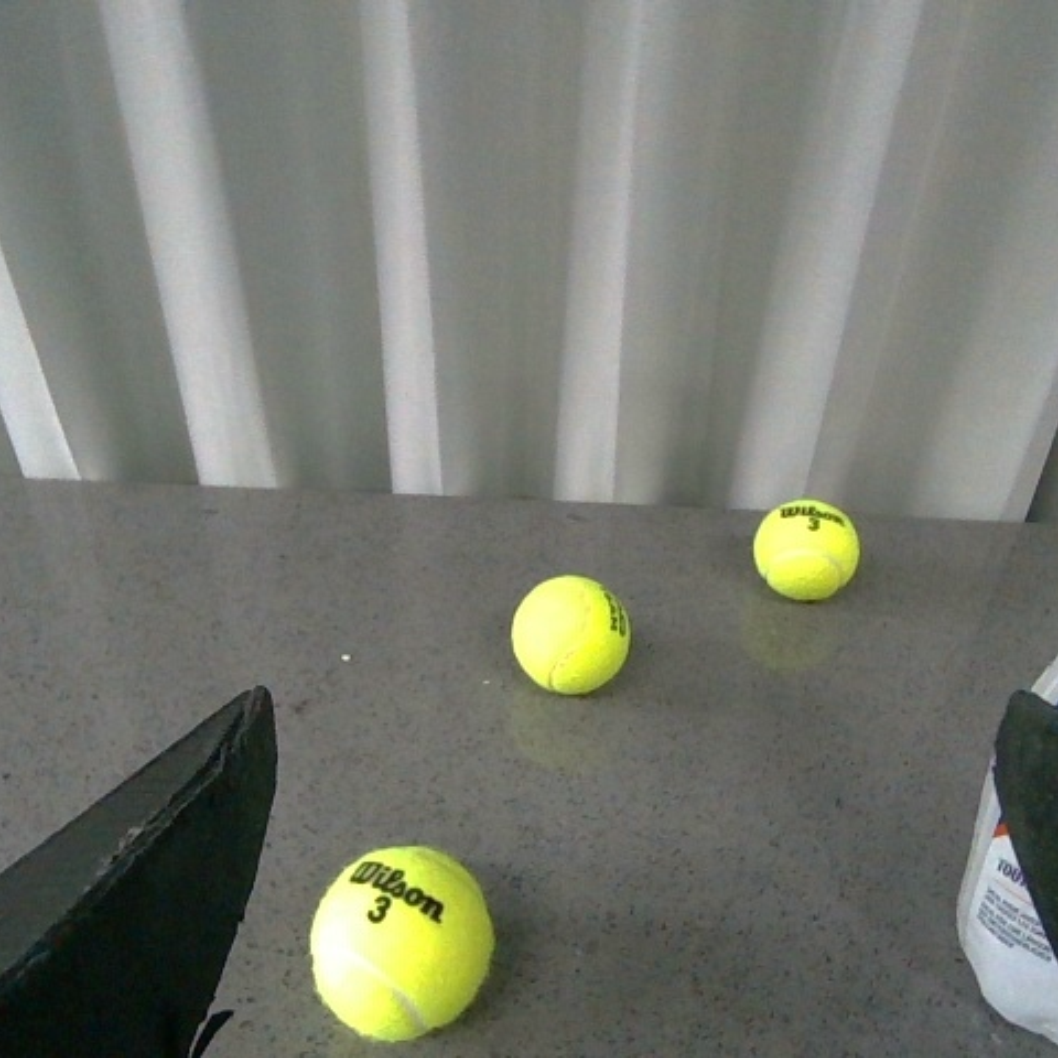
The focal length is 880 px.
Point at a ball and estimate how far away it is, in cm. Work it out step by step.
Position in the image: (400, 935)
Endpoints: (311, 943), (492, 943)
Apparent size = 492 - 311 = 181 px
Real size ~ 6.5 cm
Depth = focal length * real size / apparent size = 880 * 6.5 / 181 = 31.6 cm
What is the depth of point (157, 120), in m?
0.548
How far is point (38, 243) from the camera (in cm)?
59.9
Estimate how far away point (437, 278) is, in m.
0.602
